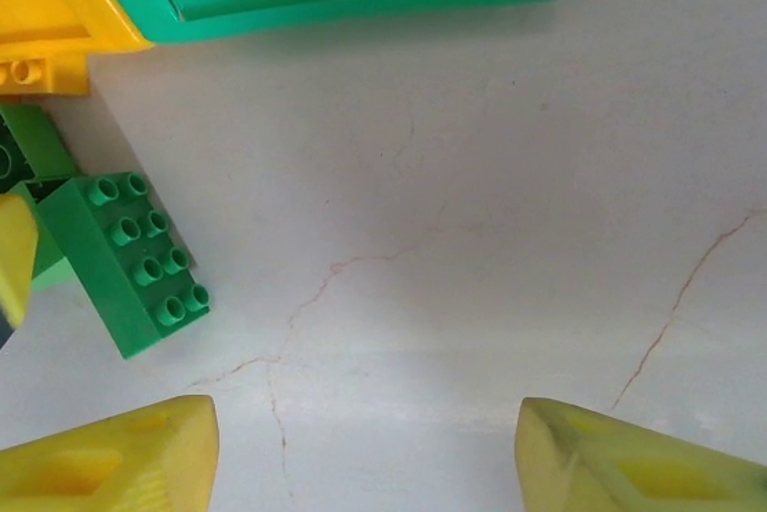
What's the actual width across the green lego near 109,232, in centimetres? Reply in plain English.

Somewhere near 3.5 cm.

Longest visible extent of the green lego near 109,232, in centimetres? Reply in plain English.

Roughly 6.2 cm.

